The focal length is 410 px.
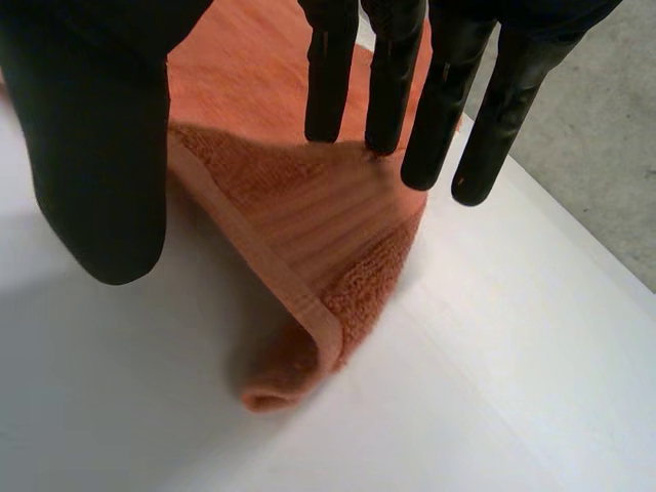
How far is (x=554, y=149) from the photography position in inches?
23.78

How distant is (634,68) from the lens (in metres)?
0.531

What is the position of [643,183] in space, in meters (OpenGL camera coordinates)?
(0.443, 0.082, -0.556)

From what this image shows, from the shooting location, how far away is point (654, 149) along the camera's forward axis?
540 millimetres

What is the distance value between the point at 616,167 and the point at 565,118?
99 mm

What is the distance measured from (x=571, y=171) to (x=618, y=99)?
10.9 cm

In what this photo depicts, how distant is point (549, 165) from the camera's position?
24.07 inches

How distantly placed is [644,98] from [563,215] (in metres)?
0.179

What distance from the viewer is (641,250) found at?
0.575 meters

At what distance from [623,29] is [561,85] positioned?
9.1 centimetres

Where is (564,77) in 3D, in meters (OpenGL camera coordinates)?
(0.345, 0.238, -0.575)

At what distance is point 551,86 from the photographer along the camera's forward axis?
1.920 feet

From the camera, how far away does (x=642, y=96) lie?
534 mm

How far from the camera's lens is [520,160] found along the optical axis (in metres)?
0.631

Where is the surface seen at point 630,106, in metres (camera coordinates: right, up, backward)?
(0.416, 0.185, -0.542)

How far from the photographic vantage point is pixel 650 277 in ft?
1.890
